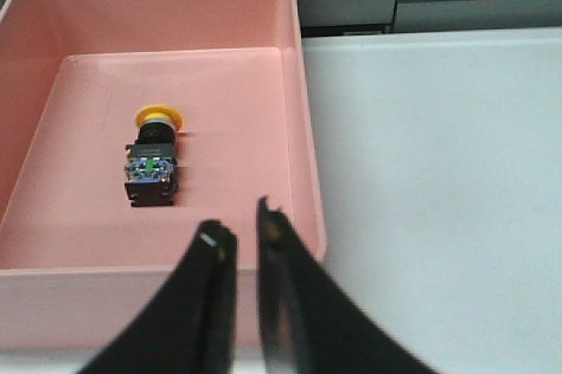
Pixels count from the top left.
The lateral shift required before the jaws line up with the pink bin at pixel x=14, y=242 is 16.4 cm left.
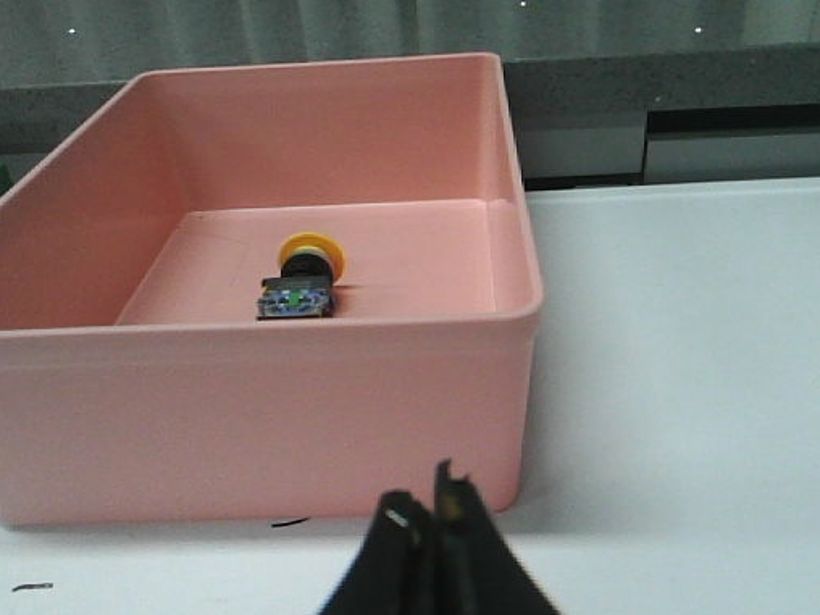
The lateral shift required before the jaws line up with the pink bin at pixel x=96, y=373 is 11.6 cm left.
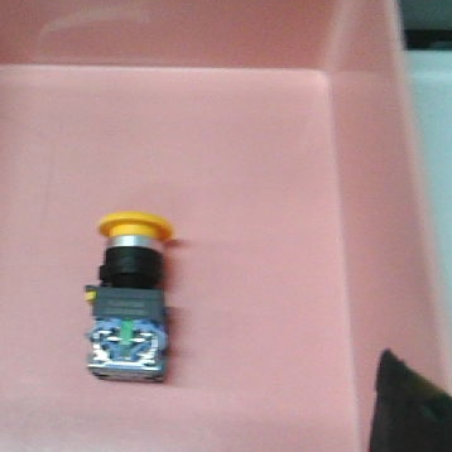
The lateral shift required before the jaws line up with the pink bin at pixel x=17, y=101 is 9.0 cm left.
